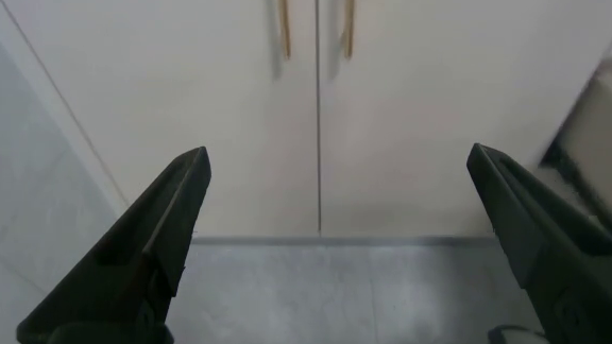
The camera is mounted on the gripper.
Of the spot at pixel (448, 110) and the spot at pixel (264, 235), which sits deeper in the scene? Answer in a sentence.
Between the spot at pixel (448, 110) and the spot at pixel (264, 235), the object deeper in the scene is the spot at pixel (264, 235).
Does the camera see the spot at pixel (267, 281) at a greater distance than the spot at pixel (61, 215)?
Yes.
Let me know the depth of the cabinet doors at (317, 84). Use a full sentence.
The camera's distance to the cabinet doors at (317, 84) comes out to 52.7 cm.
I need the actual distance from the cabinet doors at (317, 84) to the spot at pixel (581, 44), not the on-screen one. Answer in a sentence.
The distance of the cabinet doors at (317, 84) from the spot at pixel (581, 44) is about 37.4 cm.
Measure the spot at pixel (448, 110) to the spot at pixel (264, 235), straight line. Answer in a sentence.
From the spot at pixel (448, 110) to the spot at pixel (264, 235) it is 47.8 cm.
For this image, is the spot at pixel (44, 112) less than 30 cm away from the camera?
No.
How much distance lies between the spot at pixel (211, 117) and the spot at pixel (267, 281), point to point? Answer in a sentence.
Measured point to point, the spot at pixel (211, 117) and the spot at pixel (267, 281) are 44.4 cm apart.
